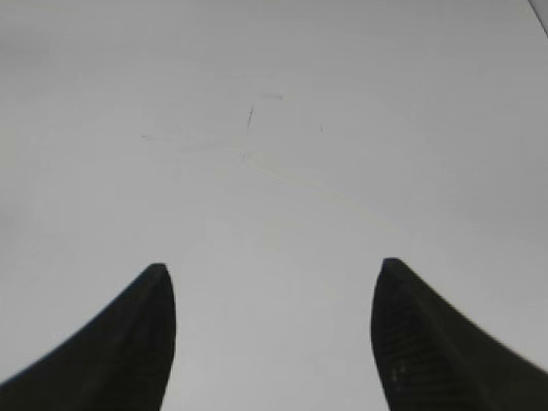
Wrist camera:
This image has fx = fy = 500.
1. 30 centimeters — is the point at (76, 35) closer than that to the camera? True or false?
false
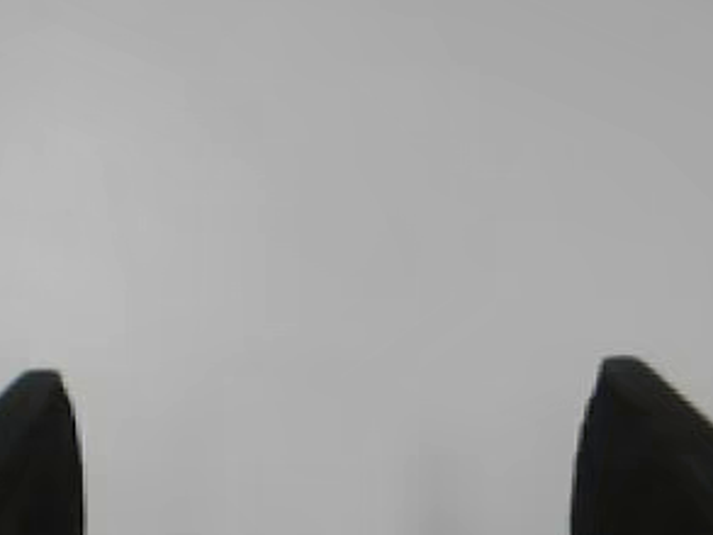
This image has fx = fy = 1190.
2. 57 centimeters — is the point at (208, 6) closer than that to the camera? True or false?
true
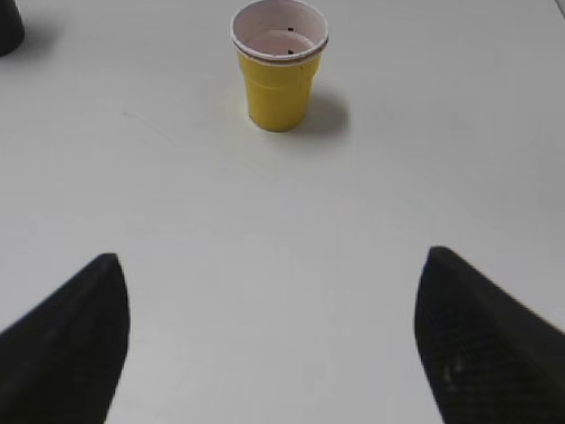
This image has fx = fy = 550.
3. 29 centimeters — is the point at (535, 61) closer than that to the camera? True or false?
false
